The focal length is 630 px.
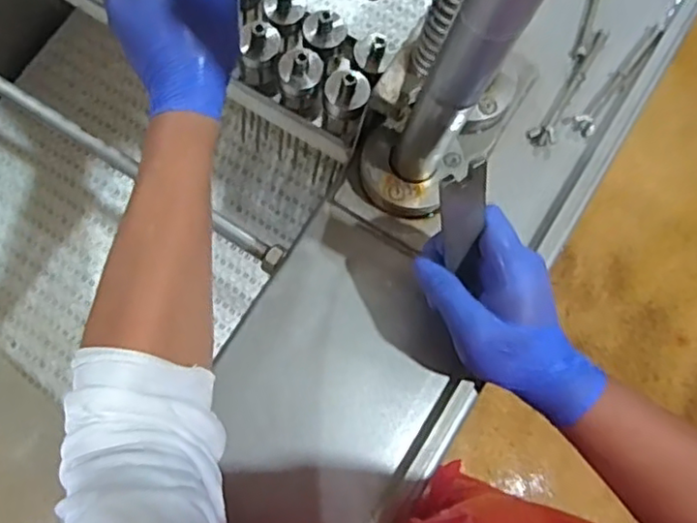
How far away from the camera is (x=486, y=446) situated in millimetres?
1513

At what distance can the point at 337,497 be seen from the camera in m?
0.466

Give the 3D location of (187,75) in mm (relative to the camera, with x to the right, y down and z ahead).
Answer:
(-112, -127, 426)

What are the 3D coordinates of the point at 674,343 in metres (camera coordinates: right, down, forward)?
(0.752, 0.198, 1.637)

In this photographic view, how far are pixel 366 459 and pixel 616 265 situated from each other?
1.353 metres

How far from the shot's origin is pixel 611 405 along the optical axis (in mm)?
454

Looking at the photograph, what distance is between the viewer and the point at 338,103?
530 mm

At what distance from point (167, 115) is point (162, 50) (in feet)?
0.140

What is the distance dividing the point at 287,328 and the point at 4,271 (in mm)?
352

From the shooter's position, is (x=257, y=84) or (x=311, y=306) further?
(x=257, y=84)

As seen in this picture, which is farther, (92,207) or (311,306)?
(92,207)

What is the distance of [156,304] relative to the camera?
0.380 metres

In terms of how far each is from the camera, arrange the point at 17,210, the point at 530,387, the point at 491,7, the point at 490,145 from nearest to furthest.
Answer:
the point at 491,7
the point at 530,387
the point at 490,145
the point at 17,210

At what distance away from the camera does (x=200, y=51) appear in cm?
42.3

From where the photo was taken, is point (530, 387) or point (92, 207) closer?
point (530, 387)

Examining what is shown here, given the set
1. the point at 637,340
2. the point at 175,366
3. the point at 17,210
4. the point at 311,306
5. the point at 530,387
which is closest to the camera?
the point at 175,366

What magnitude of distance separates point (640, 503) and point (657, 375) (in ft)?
4.159

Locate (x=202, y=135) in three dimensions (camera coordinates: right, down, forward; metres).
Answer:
(-0.101, -0.086, 0.426)

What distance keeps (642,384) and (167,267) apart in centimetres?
146.7

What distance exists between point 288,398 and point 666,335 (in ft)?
4.599

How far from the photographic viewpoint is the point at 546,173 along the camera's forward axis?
55.9 cm

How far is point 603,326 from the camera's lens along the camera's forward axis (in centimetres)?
163.0

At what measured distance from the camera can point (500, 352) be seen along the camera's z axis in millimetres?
444
